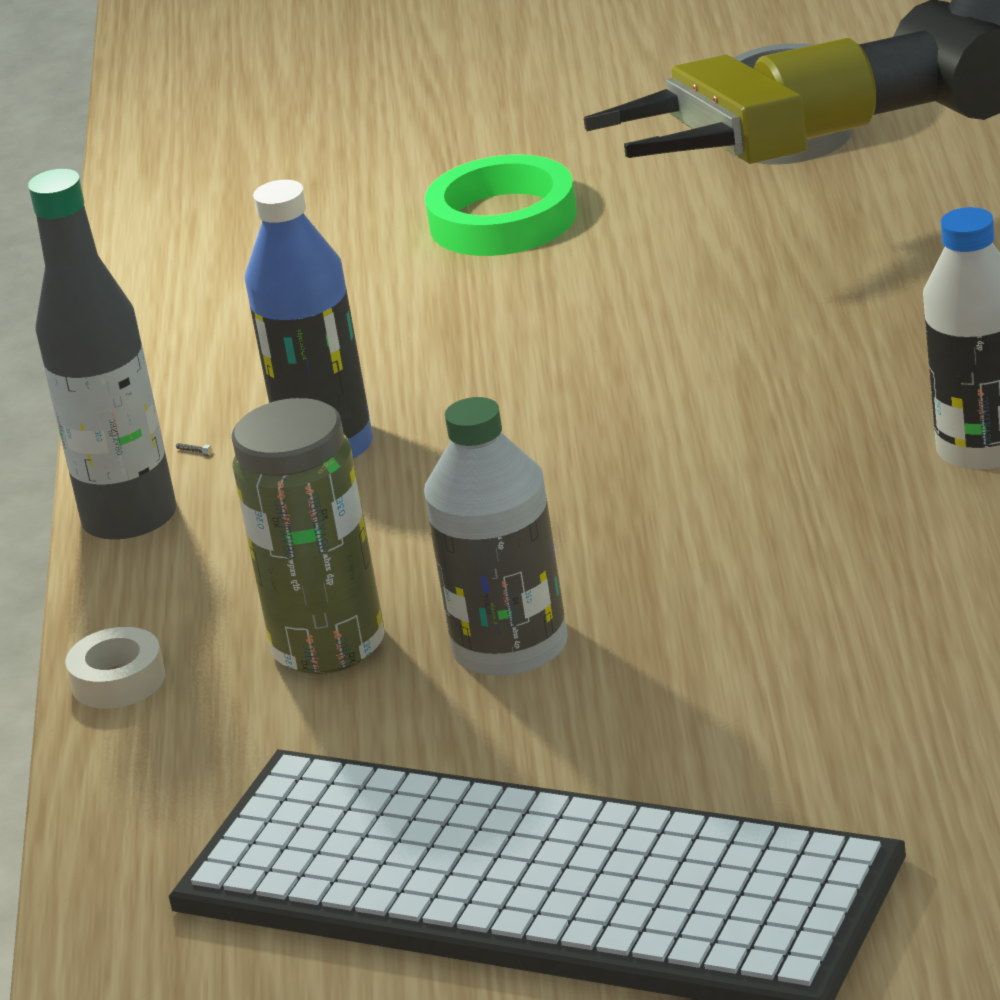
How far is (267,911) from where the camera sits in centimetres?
183.7

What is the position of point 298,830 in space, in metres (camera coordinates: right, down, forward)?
(-0.106, 0.174, 1.890)

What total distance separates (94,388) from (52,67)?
224.4 cm

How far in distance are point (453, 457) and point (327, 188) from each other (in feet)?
2.080

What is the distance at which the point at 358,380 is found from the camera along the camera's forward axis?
221.9cm

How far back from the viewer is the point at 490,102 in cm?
263.8

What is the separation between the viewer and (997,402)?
210.0 centimetres

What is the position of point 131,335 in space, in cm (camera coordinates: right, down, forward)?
(-21.9, -9.8, 213.5)

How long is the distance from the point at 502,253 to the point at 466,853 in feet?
2.236

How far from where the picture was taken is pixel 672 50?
267.1cm

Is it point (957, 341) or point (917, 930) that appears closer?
point (917, 930)

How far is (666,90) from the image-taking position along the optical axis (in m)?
2.311

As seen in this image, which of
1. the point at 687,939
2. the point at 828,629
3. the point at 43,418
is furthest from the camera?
the point at 43,418

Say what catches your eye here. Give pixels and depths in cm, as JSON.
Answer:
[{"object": "jar", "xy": [307, 535], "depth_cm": 198.0}]

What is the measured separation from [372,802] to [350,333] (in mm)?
403

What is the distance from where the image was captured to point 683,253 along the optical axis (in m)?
2.400

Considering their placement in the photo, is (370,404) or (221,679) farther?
(370,404)

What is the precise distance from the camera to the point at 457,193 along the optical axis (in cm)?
249.2
